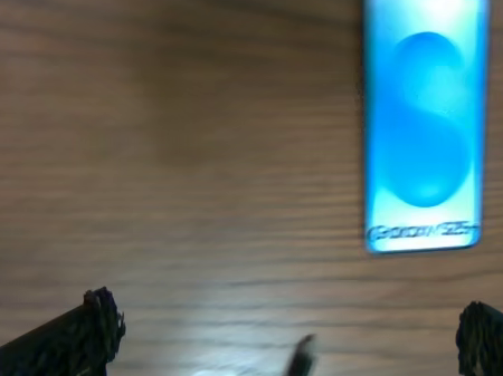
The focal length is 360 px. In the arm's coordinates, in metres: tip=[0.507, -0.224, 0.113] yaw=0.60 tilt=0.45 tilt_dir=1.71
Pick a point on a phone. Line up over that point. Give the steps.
Phone: pixel (426, 28)
Going straight down, the gripper lands at: (244, 243)
Error right in the image ≈ 0.101 m
Error up in the image ≈ 0.123 m
Image right, in the arm's axes = (cos(yaw), sin(yaw)) = (cos(0.60), sin(0.60)) = (0.825, 0.565)
Image up, in the arm's axes = (-sin(yaw), cos(yaw)) = (-0.565, 0.825)
Move = error right × image right + error up × image up = 0.101 × (0.825, 0.565) + 0.123 × (-0.565, 0.825) = (0.014, 0.159) m
Target = tip + move = (0.507, -0.224) + (0.014, 0.159) = (0.521, -0.065) m
Distance to move = √(0.014² + 0.159²) = 0.160 m
Lined up already (within 0.02 m)? 0.160 ≥ 0.02, so no
